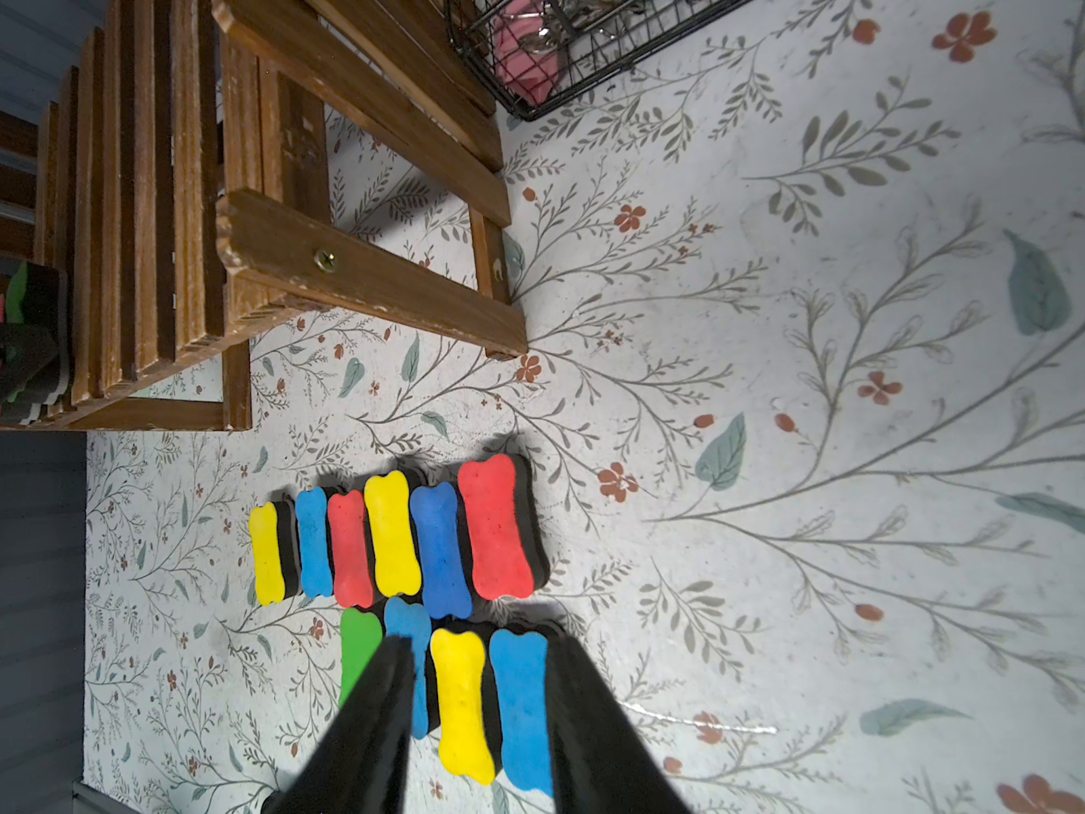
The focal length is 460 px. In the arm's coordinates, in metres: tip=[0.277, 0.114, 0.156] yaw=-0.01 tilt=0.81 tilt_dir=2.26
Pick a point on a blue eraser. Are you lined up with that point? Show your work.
Blue eraser: pixel (432, 504)
Where the gripper would land, going straight down: (661, 546)
Error right in the picture ≈ -0.124 m
Error up in the picture ≈ 0.013 m
Picture right, in the arm's axes = (cos(yaw), sin(yaw)) = (cos(-0.01), sin(-0.01)) = (1.000, -0.010)
Picture up, in the arm's axes = (-sin(yaw), cos(yaw)) = (0.010, 1.000)
Move = error right · picture right + error up · picture up = -0.124 · (1.000, -0.010) + 0.013 · (0.010, 1.000) = (-0.124, 0.014) m
Goal = tip + move = (0.277, 0.114) + (-0.124, 0.014) = (0.153, 0.128) m
Length of the move = √((-0.124)² + 0.014²) = 0.125 m
Lined up (within 0.02 m)? 0.125 ≥ 0.02, so no
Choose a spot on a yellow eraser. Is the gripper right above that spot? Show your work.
Yellow eraser: pixel (456, 648)
Where the gripper would land, going straight down: (661, 546)
Error right in the picture ≈ -0.107 m
Error up in the picture ≈ -0.060 m
Picture right, in the arm's axes = (cos(yaw), sin(yaw)) = (cos(-0.01), sin(-0.01)) = (1.000, -0.010)
Picture up, in the arm's axes = (-sin(yaw), cos(yaw)) = (0.010, 1.000)
Move = error right · picture right + error up · picture up = -0.107 · (1.000, -0.010) + (-0.060) · (0.010, 1.000) = (-0.108, -0.059) m
Goal = tip + move = (0.277, 0.114) + (-0.108, -0.059) = (0.169, 0.055) m
Length of the move = √((-0.108)² + (-0.059)²) = 0.123 m
Lined up (within 0.02 m)? 0.123 ≥ 0.02, so no
